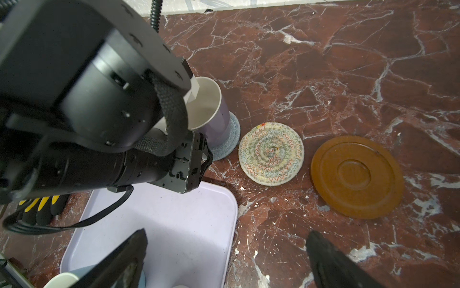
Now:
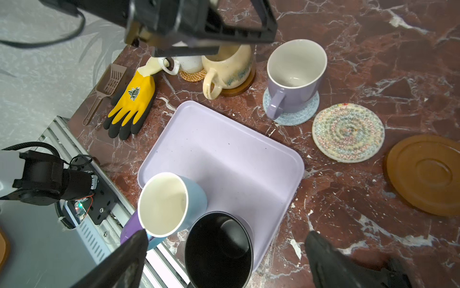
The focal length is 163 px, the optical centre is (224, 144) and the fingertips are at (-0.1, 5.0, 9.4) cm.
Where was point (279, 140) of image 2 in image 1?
[211, 178]
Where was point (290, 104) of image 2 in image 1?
[210, 139]
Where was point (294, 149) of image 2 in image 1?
[226, 185]
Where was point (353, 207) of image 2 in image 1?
[295, 233]
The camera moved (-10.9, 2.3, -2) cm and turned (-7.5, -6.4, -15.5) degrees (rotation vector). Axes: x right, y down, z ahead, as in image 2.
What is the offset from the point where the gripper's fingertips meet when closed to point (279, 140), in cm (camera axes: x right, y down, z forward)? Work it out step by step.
Match in image 1: (211, 178)
Lens distortion: small
Corrected for the turn = (211, 178) rotated by (7.5, 6.4, 15.5) degrees = (224, 154)
Shift in x = 224 - 279 = -55 px
Pixels from centre = 224 - 224 = 0 px
Depth = (focal length * move right - pixels from centre * move ahead) / shift = (163 * (-10.9) - 0 * (-2)) / (-55) = (-1776.7 - 0) / (-55) = -1776.7 / (-55) = 32.3 cm
Right of the camera ≈ 11.1 cm
Down from the camera ≈ -0.9 cm
From the fingertips = (right, down, depth) - fingertips = (11.1, -0.9, 32.3) - (-0.1, 5.0, 9.4) = (11.2, -5.9, 22.9) cm
If I closed now, would that point be between the fingertips? no
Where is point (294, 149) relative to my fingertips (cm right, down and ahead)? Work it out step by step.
Match in image 1: (226, 185)
Lens distortion: small
Corrected for the turn = (226, 185) rotated by (7.5, 6.4, 15.5) degrees = (236, 165)
Shift in x = 236 - 294 = -58 px
Pixels from centre = 236 - 224 = 12 px
Depth = (focal length * move right - pixels from centre * move ahead) / shift = (163 * (-10.9) - 12 * (-2)) / (-58) = (-1776.7 - (-24)) / (-58) = -1752.7 / (-58) = 30.2 cm
Right of the camera ≈ 13.2 cm
Down from the camera ≈ 0.8 cm
From the fingertips = (right, down, depth) - fingertips = (13.2, 0.8, 30.2) - (-0.1, 5.0, 9.4) = (13.3, -4.2, 20.8) cm
If I closed now, would that point be between the fingertips? no
